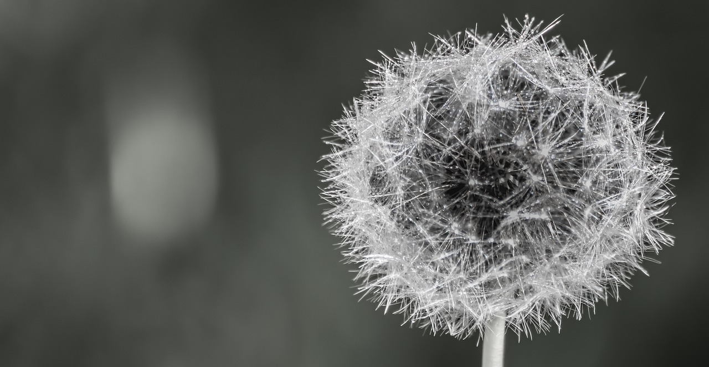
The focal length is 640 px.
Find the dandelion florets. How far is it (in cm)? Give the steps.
Location: (496, 182)
Edge pixels: (323, 194), (669, 174)
Size in the image = √((669 - 323)² + (194 - 174)²) = 347 px
Actual size ≈ 4.4 cm
Depth = focal length · actual size / size in the image = 640 · 4.4 / 347 = 8.1 cm
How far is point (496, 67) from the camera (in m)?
0.080
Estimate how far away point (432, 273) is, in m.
0.081
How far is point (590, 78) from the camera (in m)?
0.084
